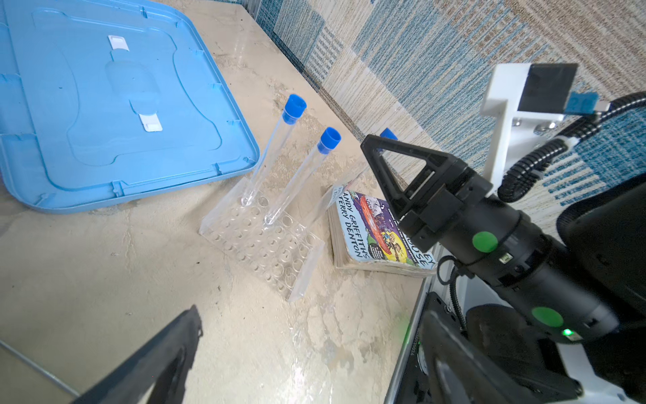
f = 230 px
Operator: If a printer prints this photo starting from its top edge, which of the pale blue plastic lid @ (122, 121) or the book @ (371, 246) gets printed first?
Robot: the pale blue plastic lid
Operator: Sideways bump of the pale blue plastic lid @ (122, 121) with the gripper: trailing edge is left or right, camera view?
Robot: right
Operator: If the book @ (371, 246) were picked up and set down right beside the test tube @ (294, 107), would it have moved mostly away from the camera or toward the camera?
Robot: toward the camera
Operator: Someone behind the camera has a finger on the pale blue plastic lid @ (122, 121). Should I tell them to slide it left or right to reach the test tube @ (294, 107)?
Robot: right
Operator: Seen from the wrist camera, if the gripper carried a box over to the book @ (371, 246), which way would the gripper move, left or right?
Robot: right
